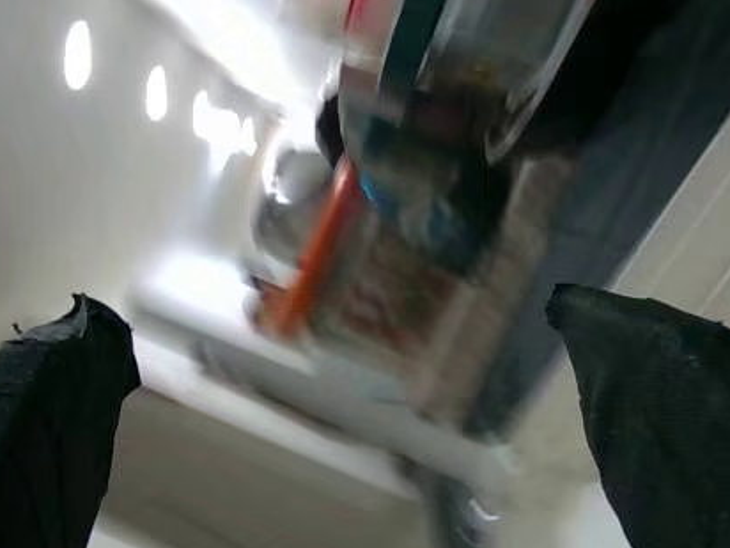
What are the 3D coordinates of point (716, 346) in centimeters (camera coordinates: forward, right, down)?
(8.0, 3.7, 0.8)

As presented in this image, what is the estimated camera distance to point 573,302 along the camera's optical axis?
0.344 feet

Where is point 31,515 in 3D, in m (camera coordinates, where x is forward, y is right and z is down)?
(0.069, -0.033, 0.024)

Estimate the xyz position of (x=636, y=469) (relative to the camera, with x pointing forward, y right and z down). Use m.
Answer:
(0.086, 0.031, 0.022)

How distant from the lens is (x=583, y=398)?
0.10m

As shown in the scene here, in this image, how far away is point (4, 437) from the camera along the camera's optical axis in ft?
0.21

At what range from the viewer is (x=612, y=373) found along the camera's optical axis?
9.3 centimetres

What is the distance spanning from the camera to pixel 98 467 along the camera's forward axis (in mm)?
86

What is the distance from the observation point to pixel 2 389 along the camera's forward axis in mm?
69

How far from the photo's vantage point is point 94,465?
85 mm

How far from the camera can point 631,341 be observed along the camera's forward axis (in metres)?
0.09

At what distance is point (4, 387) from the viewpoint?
0.227ft
